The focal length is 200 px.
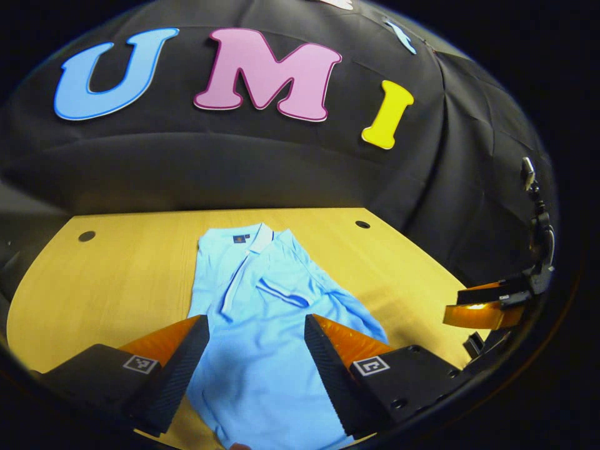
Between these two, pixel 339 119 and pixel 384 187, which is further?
pixel 384 187

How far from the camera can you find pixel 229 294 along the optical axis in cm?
26.3

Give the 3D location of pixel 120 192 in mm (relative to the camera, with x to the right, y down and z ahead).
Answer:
(-462, -104, 362)

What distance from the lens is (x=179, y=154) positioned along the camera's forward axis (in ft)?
1.235

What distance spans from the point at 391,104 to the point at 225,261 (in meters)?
0.717

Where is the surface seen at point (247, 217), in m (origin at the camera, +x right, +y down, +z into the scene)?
(-0.143, -0.023, 0.530)

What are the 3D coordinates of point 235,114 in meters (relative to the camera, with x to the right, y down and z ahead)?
(-0.130, -0.287, 0.369)

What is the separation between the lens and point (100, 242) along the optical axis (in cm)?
28.1

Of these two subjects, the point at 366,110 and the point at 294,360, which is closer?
the point at 294,360

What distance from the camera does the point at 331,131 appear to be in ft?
1.629

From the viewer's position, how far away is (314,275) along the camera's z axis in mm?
356

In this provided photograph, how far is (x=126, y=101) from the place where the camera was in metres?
0.217

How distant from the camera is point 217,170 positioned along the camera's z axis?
1.485 feet

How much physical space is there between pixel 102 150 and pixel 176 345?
51.3 centimetres

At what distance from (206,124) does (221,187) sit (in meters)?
0.196

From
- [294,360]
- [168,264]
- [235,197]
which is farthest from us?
[235,197]

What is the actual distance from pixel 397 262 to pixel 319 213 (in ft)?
1.000

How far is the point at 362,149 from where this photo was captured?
0.574 metres

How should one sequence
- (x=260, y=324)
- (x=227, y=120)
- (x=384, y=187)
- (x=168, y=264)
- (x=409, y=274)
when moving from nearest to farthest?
(x=260, y=324)
(x=168, y=264)
(x=227, y=120)
(x=409, y=274)
(x=384, y=187)

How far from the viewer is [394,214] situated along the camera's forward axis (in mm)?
811

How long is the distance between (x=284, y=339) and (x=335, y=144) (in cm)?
54.4

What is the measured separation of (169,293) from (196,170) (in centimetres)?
33.7
